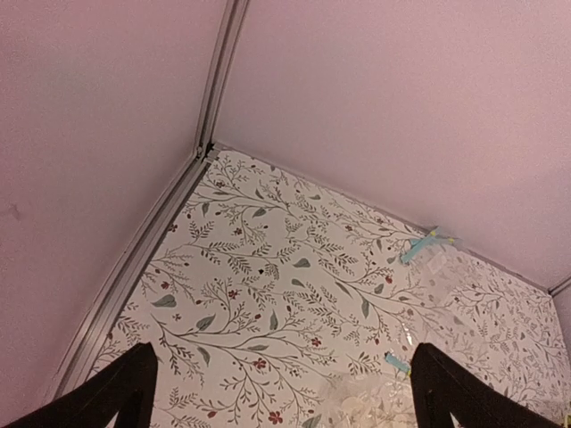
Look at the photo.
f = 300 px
Camera-to-spot at pixel [277, 155] range?
A: 100.1 cm
B: 64.6 cm
C: 155.3 cm
D: 41.6 cm
B
Let me check the distance from the spot at pixel [149, 53] to the spot at pixel [369, 42].
A: 75.4 cm
B: 52.0 cm
C: 24.8 cm
D: 35.9 cm
D
which of the spot at pixel [369, 42] and the spot at pixel [149, 53] does the camera see from farther away
A: the spot at pixel [369, 42]
B: the spot at pixel [149, 53]
A
Find the distance between the spot at pixel [93, 63] and the spot at pixel [532, 235].
A: 96.3 cm
B: 395.6 cm
C: 801.8 cm
D: 195.2 cm
A
From the camera, how far is the spot at pixel [469, 144]?
A: 76.6 cm
B: 110.4 cm
C: 53.1 cm
D: 159.3 cm
C
What's the camera's distance to the spot at pixel [93, 63]?
A: 6.0 cm
B: 10.9 cm
C: 3.3 cm
D: 20.0 cm
D
What distance is the spot at pixel [532, 235] from the camera at?
A: 63.5 cm
B: 102.1 cm
A
